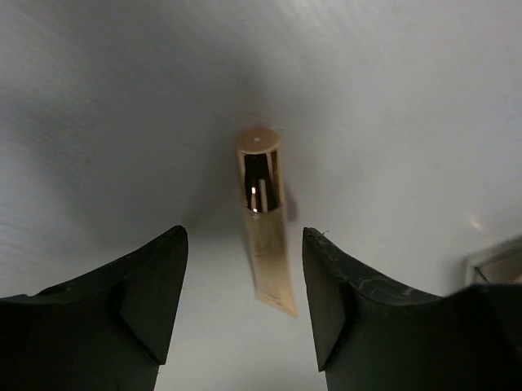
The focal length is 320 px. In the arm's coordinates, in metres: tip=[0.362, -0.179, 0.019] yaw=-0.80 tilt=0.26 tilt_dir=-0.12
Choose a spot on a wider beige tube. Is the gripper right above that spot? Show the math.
Wider beige tube: at (263, 199)
Where the gripper would land: (240, 222)
Error right in the image ≈ 0.008 m
Error up in the image ≈ 0.028 m
Image right, in the arm's axes = (cos(yaw), sin(yaw)) = (cos(-0.80), sin(-0.80)) = (0.697, -0.717)
Image up, in the arm's axes = (-sin(yaw), cos(yaw)) = (0.717, 0.697)
Move = error right * image right + error up * image up = 0.008 * (0.697, -0.717) + 0.028 * (0.717, 0.697) = (0.026, 0.014) m
New position = tip + move = (0.362, -0.179) + (0.026, 0.014) = (0.388, -0.165) m
Length of the move = sqrt(0.026^2 + 0.014^2) = 0.030 m
Lined up (within 0.02 m)? 0.030 >= 0.02, so no
